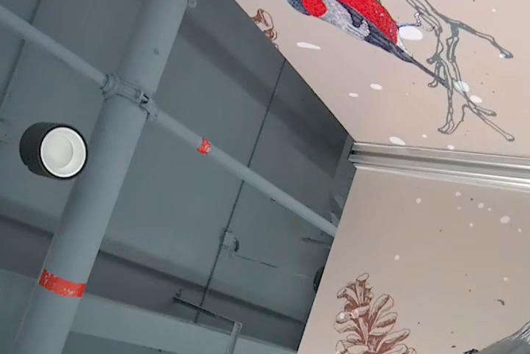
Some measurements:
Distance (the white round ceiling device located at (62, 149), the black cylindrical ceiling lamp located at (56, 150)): 0.025 m
